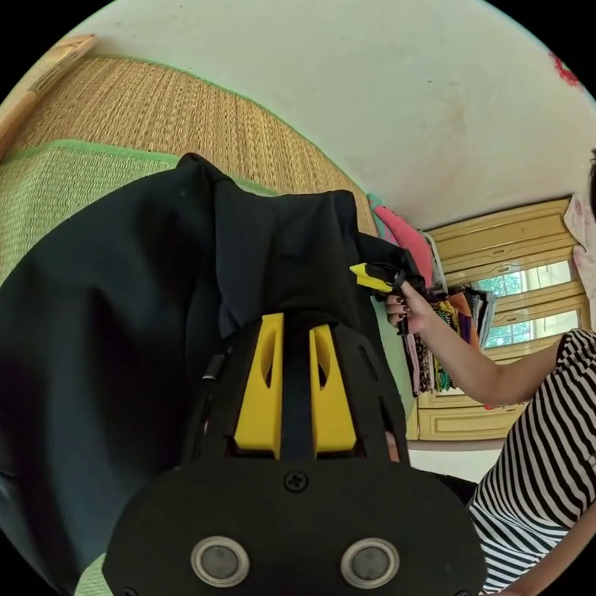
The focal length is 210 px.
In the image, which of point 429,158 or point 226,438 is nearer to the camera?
point 226,438

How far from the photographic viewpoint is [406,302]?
1.194 feet

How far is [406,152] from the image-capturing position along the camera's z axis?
52.8 centimetres

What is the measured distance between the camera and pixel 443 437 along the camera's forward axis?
1133 millimetres

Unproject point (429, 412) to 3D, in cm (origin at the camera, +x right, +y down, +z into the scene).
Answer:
(100.7, 83.1, 122.4)

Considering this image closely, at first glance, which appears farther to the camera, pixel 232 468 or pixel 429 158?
pixel 429 158

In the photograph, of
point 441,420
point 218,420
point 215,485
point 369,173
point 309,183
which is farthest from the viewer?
point 441,420

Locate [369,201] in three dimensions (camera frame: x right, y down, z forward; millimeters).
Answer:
(286, -396, 769)

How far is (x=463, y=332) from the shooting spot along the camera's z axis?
1.988ft

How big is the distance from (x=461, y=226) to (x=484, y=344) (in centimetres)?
77.1

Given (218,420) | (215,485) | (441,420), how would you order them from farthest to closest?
(441,420) > (218,420) > (215,485)

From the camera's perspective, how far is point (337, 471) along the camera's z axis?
0.142 ft

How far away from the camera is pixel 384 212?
0.725 meters

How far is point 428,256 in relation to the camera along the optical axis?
691 millimetres

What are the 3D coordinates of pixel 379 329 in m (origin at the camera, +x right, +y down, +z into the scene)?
(0.202, 0.073, 0.486)

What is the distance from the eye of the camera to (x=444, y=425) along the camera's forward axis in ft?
3.740

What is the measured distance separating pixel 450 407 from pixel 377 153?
162.1 cm

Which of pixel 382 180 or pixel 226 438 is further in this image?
pixel 382 180

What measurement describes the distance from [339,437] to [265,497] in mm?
31

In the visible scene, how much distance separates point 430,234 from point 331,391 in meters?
1.527

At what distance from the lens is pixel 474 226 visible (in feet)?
3.373

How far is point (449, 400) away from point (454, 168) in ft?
4.753

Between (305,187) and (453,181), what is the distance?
78.4 cm
